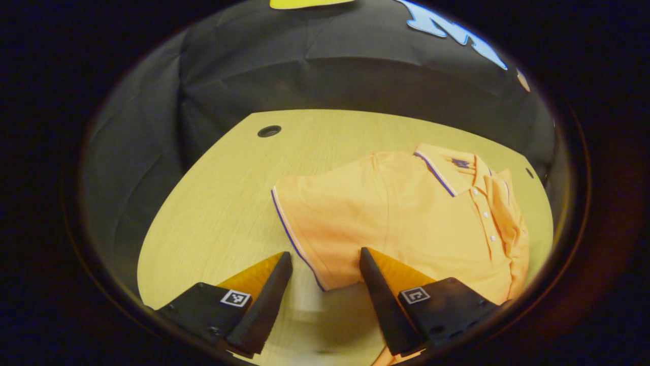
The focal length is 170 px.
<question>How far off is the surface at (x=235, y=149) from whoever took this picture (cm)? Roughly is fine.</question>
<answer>29 cm.</answer>
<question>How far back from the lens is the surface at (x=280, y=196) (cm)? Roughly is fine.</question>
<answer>20 cm.</answer>
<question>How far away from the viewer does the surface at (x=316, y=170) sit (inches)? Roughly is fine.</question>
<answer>10 in.</answer>
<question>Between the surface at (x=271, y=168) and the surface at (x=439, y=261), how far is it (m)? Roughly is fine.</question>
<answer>0.27 m.</answer>
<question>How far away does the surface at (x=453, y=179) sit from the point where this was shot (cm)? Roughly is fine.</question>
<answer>21 cm.</answer>
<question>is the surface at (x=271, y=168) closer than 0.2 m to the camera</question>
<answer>No.</answer>
